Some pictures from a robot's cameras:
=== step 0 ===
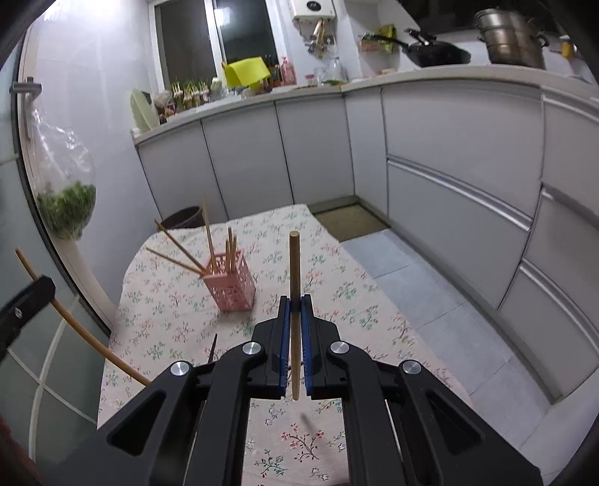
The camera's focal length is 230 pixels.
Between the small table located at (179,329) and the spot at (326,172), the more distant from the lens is the spot at (326,172).
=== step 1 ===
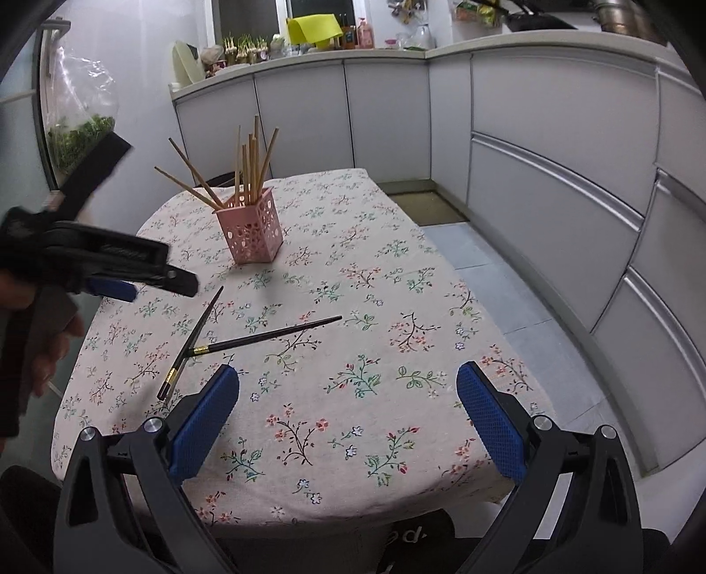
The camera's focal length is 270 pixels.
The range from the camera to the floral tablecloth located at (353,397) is 22.2 cm.
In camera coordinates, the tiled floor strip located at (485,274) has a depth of 81.4 cm.
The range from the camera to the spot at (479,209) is 93.1 cm.
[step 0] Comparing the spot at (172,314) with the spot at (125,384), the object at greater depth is the spot at (172,314).
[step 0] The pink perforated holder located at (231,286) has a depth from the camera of 40.1 cm.
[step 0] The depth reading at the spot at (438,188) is 68.3 cm.
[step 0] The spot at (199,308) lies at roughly 46.2 cm from the camera.
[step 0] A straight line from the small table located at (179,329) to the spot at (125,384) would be 17.5 cm long.
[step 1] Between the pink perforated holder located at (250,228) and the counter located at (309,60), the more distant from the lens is the counter.
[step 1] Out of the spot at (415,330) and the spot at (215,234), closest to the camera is the spot at (415,330).
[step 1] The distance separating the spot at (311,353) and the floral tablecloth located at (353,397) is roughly 6.6 cm.
